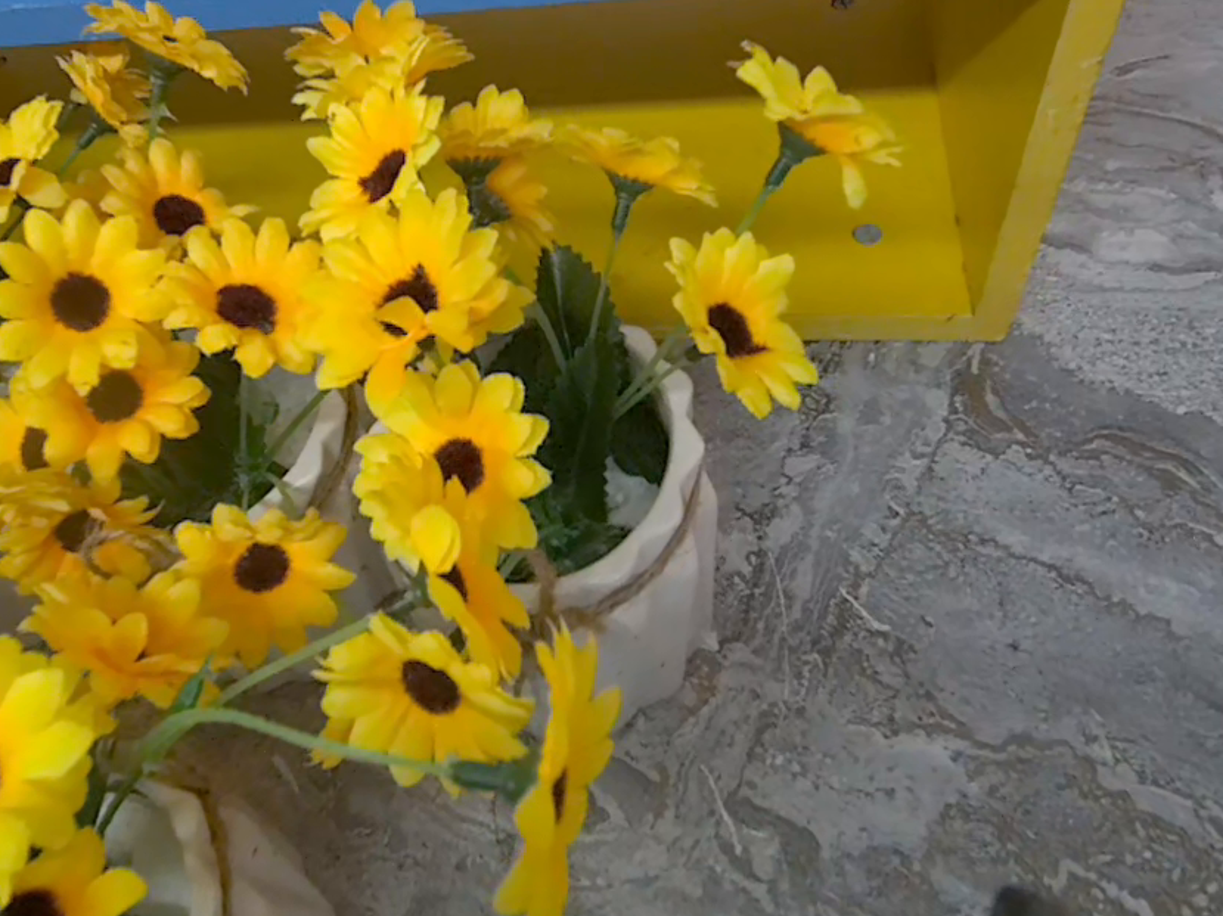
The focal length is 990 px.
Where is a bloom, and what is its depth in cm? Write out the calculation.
Location: (728, 280)
Opposite edges: (722, 231), (764, 416)
Apparent size = √((764 - 722)² + (416 - 231)²) = 190 px
Real size ≈ 3.8 cm
Depth = focal length × real size / apparent size = 990 × 3.8 / 190 = 19.8 cm
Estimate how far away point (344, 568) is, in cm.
23.0
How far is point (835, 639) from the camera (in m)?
0.29
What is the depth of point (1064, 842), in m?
0.25
